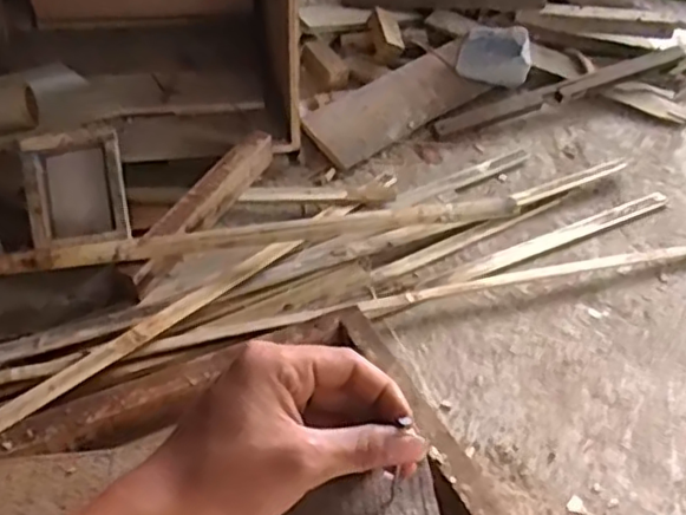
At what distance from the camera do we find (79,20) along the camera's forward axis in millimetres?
1427

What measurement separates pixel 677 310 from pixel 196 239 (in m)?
0.704

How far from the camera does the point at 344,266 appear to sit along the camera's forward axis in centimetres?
110.2

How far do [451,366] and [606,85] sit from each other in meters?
0.738

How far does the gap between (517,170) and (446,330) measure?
1.312 ft

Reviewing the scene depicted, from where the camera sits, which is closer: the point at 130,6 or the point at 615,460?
the point at 615,460

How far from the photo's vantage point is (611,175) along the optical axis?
1294mm

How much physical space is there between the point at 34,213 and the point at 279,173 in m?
0.412

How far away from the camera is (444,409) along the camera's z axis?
96.2 cm

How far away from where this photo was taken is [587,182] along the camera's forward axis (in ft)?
4.180

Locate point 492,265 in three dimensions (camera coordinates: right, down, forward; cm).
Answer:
(22.9, 1.2, 114.3)

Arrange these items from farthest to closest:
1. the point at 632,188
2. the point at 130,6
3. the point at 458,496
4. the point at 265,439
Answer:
1. the point at 130,6
2. the point at 632,188
3. the point at 458,496
4. the point at 265,439

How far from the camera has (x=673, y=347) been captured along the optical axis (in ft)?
3.455

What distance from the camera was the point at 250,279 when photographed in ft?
3.456

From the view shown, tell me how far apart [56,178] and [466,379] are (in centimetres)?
65.8

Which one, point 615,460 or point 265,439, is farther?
point 615,460

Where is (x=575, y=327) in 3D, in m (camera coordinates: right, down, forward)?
(0.333, 0.101, 1.070)

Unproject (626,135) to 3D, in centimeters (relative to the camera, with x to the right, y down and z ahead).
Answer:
(52.8, -22.8, 139.4)

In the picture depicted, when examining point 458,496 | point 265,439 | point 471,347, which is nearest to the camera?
point 265,439

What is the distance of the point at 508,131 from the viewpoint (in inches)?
53.80

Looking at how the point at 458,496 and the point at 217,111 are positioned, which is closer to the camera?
the point at 458,496

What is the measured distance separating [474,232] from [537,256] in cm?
10.5

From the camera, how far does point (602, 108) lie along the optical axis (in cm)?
142.9
